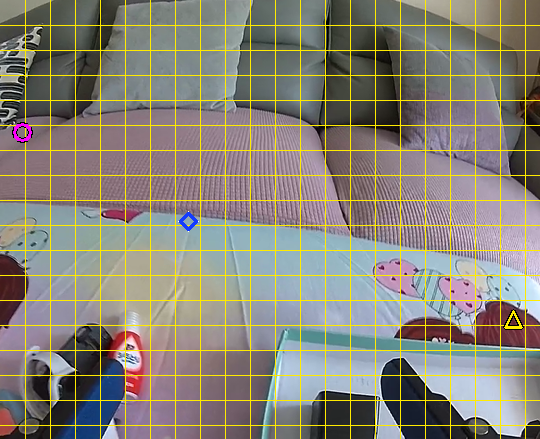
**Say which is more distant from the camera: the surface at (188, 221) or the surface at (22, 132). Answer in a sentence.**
The surface at (22, 132) is farther.

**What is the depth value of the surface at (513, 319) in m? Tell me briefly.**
Approximately 0.269 meters.

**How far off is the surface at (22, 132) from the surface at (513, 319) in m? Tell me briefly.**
Just about 1.154 meters.

